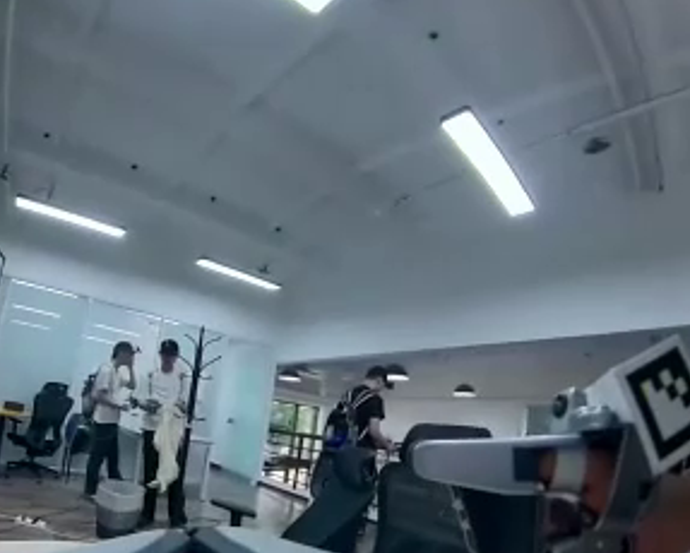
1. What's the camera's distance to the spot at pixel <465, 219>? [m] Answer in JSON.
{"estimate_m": 4.77}
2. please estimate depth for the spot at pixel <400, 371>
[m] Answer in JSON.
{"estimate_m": 5.07}
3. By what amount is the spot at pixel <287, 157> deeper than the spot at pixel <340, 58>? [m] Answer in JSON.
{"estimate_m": 1.06}
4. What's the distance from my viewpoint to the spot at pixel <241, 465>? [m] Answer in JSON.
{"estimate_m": 4.79}
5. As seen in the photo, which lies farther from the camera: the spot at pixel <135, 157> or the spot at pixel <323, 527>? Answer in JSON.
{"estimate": "spot at pixel <135, 157>"}
